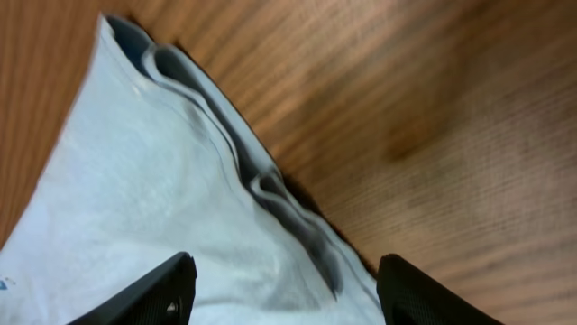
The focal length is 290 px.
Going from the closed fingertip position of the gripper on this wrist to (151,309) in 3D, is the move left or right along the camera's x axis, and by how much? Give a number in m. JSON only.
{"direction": "left", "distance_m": 0.030}

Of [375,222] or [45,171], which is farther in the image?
[45,171]

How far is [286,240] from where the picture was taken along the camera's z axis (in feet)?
0.499

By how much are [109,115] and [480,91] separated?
0.563ft

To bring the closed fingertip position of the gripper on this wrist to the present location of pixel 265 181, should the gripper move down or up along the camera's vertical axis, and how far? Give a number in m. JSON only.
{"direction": "up", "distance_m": 0.025}

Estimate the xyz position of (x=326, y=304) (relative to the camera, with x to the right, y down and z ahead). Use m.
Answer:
(0.023, 0.080, 0.164)

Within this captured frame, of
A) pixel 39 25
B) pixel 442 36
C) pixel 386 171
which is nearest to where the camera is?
pixel 442 36

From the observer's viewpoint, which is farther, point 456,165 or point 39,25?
point 39,25

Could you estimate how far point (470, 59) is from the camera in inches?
3.58

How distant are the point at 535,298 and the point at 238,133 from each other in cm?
14.4

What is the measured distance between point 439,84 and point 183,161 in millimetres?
124

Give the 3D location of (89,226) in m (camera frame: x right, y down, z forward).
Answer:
(-0.152, 0.050, 0.224)

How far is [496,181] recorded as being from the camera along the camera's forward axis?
0.105m

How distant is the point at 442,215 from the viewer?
11.8 cm

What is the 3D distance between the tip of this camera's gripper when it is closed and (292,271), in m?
0.071

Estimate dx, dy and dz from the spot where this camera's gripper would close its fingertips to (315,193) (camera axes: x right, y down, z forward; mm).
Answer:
(14, -20, 41)

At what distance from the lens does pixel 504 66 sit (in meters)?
0.089

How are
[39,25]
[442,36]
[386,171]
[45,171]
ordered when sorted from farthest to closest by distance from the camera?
[45,171]
[39,25]
[386,171]
[442,36]

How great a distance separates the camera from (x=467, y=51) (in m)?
0.090

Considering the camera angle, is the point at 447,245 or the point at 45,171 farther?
the point at 45,171

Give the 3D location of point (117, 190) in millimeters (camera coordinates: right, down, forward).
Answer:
(-110, 19, 189)

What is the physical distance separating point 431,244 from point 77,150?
0.210 metres

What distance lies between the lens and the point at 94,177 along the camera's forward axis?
0.629 feet

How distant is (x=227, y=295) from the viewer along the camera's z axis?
0.643 ft

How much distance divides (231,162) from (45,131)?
142 millimetres

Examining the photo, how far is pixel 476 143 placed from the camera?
101mm
